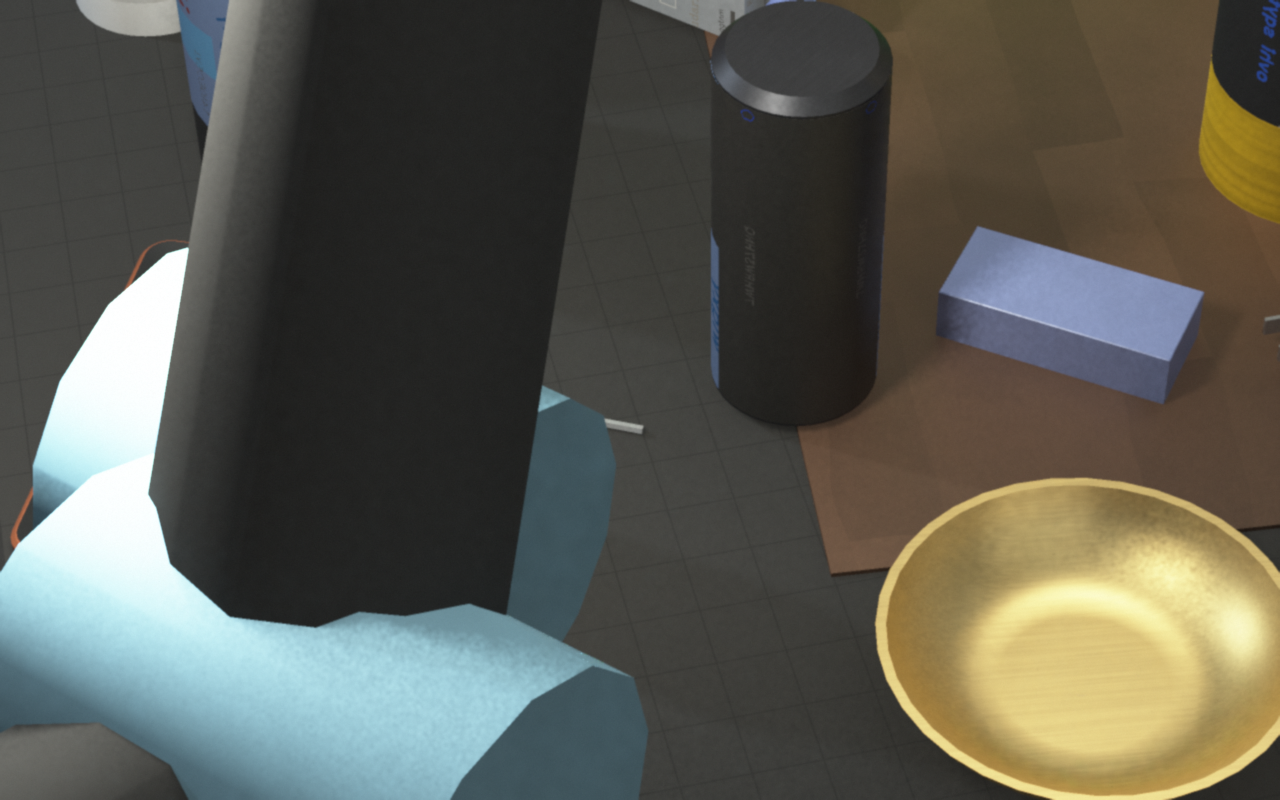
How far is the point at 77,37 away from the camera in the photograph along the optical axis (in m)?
1.132

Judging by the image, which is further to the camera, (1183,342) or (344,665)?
(1183,342)

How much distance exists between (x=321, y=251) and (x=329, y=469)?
38mm

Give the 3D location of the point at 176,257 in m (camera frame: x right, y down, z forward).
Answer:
(-0.102, -0.031, 0.686)

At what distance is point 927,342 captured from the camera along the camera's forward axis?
100.9 centimetres

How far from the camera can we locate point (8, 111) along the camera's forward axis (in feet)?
3.617

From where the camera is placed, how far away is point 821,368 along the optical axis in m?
0.960

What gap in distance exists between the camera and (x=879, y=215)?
0.935m

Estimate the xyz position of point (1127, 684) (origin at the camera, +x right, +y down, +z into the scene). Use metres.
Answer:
(0.142, 0.083, 0.903)

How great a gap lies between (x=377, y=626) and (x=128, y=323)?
6.60 inches

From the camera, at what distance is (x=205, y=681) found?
0.523 metres

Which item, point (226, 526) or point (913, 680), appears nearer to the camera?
point (226, 526)

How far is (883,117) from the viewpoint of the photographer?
907mm

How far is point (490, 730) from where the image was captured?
0.511m

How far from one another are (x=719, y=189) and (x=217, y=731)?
0.437 metres

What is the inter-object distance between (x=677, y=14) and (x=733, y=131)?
232 millimetres

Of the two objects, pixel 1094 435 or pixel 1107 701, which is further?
pixel 1094 435
